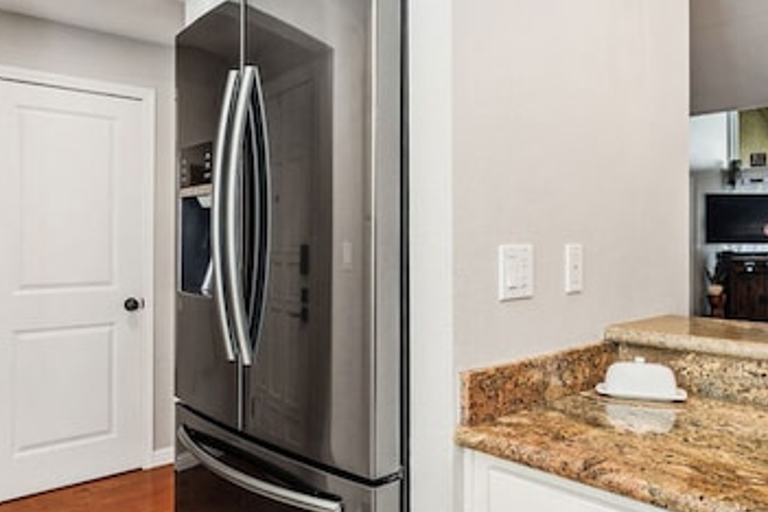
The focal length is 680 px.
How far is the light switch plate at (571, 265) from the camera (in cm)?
163.0
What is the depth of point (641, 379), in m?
1.560
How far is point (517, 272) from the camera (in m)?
1.479
